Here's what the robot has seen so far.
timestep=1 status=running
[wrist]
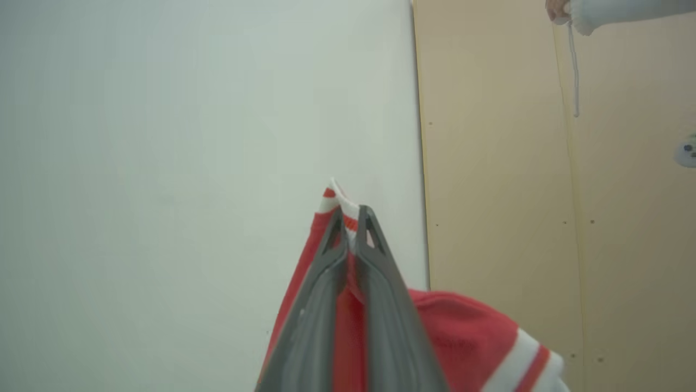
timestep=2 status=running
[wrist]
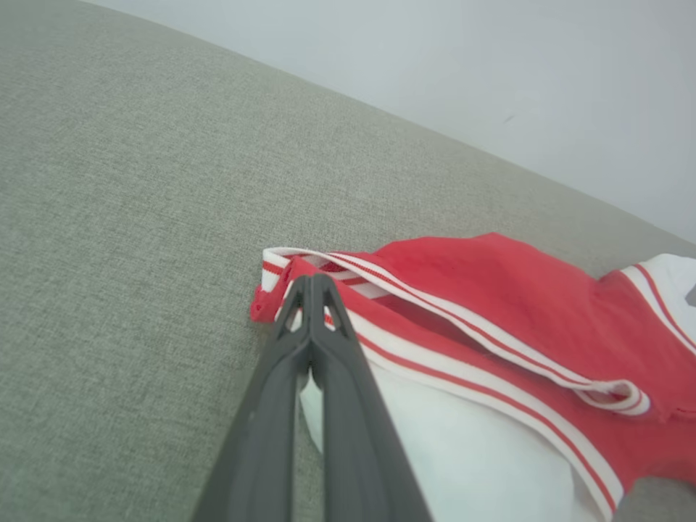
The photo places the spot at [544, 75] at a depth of 19.5 inches.
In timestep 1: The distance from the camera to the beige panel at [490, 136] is 29.8 inches.
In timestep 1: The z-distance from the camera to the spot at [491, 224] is 29.2 inches.
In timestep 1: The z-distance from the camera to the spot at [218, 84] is 18.9 inches.
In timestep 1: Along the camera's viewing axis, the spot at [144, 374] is 16.7 inches out.
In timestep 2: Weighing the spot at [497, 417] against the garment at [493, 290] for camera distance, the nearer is the spot at [497, 417].
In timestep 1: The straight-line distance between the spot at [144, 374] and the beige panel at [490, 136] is 38.0 inches.
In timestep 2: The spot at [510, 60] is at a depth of 19.1 inches.
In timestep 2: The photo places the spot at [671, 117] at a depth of 20.4 inches.
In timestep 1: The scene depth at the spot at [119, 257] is 16.5 inches.
